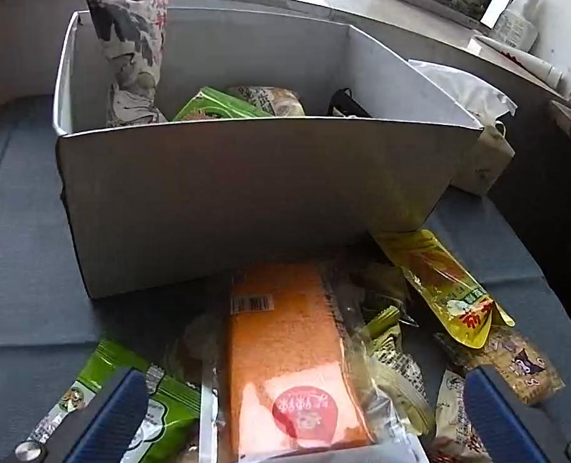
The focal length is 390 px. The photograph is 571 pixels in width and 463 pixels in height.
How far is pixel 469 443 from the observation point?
0.190m

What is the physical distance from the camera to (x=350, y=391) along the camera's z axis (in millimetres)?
153

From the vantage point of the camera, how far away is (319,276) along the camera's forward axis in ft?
0.740

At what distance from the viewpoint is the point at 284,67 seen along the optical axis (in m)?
0.384

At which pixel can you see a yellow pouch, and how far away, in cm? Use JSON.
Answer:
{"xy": [447, 286], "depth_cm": 27.6}

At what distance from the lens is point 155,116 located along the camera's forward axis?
273mm

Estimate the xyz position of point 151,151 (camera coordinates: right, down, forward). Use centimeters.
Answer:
(-6.1, -3.7, 16.5)

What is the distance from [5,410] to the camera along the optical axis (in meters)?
0.155

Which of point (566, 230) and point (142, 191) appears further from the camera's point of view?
point (566, 230)

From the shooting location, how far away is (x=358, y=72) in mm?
386

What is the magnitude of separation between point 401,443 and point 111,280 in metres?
0.182

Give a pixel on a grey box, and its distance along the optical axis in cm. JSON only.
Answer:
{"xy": [252, 194], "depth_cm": 21.5}

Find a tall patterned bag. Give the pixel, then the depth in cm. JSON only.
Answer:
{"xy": [131, 55], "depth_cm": 24.7}

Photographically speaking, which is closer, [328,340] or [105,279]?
[328,340]

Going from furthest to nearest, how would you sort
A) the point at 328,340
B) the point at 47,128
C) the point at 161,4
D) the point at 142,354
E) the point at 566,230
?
1. the point at 566,230
2. the point at 47,128
3. the point at 161,4
4. the point at 142,354
5. the point at 328,340

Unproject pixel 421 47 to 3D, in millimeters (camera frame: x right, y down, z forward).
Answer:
(179, -252, 454)

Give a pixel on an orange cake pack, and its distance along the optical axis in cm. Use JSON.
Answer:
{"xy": [297, 375], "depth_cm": 15.9}

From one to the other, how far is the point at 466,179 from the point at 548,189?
22.75 inches

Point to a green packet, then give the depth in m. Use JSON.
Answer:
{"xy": [222, 109], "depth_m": 0.294}

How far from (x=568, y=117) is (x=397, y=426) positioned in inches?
26.30

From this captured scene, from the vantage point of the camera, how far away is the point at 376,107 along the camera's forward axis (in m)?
0.371

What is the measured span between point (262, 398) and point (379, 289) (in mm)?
123
